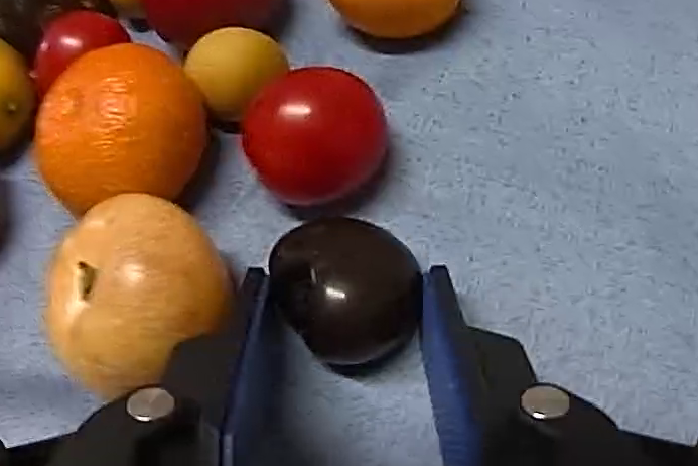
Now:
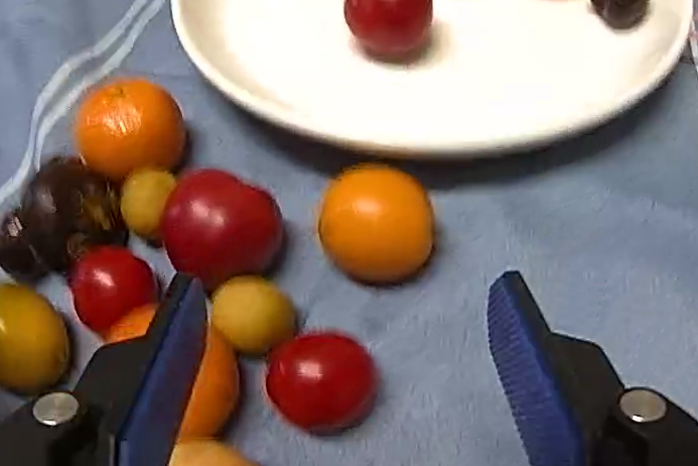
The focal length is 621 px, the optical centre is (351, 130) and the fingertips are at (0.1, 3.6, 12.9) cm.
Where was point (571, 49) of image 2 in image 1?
out of view
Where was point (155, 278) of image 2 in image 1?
[131, 41]
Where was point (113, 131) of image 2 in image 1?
out of view
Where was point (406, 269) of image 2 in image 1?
[429, 24]
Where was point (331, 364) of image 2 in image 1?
[325, 103]
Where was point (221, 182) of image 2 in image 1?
out of view
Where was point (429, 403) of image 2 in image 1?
[458, 179]
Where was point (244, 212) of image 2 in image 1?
out of view
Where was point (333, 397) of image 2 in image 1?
[326, 146]
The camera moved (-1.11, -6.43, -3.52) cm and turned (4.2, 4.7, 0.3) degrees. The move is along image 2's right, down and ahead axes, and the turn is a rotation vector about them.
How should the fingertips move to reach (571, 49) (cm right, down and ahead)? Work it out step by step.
Same point in image 1: out of view, so can't triangulate
Estimated depth ~ 27.5 cm
Right of the camera ~ 10.3 cm
Down from the camera ~ -3.8 cm
From the fingertips = (right, down, depth) - fingertips = (10.3, -3.8, 27.5) - (0.1, 3.6, 12.9) = (10.2, -7.4, 14.6) cm
Between the fingers? no
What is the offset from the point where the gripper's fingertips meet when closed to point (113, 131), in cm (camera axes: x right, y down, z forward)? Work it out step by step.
Same point in image 1: out of view, so can't triangulate
Estimated depth ~ 23.1 cm
Right of the camera ~ -9.3 cm
Down from the camera ~ 0.0 cm
From the fingertips = (right, down, depth) - fingertips = (-9.3, 0.0, 23.1) - (0.1, 3.6, 12.9) = (-9.4, -3.6, 10.2) cm
Between the fingers? no
